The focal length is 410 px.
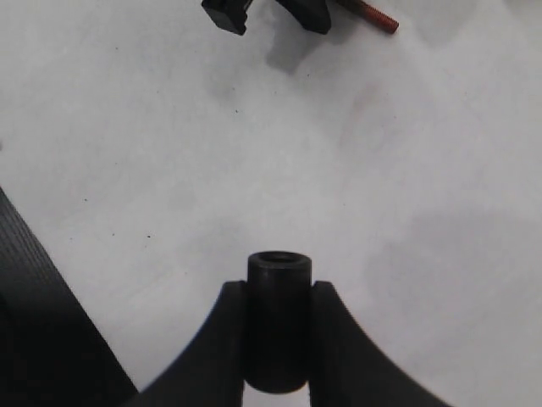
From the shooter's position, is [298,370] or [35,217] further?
[35,217]

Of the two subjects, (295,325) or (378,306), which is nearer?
(295,325)

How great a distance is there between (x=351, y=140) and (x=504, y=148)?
0.112 m

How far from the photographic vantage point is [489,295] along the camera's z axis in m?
0.300

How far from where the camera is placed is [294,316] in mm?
104

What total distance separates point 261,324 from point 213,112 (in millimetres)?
221

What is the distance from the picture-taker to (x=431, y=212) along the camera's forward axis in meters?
0.303

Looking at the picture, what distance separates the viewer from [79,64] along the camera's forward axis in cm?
30.0

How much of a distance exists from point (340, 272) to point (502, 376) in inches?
5.31

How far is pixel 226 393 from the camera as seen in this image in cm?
7.0

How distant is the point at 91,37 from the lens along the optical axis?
30.2cm

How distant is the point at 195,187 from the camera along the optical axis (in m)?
0.297

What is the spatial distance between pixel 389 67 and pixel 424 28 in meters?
0.040

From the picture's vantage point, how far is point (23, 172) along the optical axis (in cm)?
29.2

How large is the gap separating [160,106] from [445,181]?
213 mm

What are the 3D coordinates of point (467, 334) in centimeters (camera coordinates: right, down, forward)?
(13.6, 10.5, 29.8)

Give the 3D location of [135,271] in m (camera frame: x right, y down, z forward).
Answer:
(-0.096, 0.060, 0.290)

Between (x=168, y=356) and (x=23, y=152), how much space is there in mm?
173

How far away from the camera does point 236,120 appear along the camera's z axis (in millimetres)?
302

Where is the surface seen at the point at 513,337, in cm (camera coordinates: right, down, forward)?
(16.9, 10.8, 29.9)

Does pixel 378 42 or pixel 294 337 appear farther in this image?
pixel 378 42
